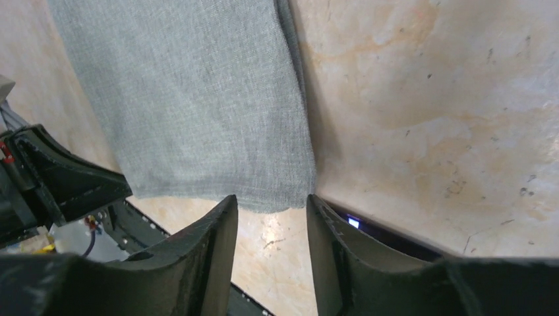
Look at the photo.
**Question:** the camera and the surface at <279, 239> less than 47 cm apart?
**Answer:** yes

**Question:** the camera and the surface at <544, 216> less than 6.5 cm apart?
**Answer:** no

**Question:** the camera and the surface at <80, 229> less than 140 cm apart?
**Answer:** yes

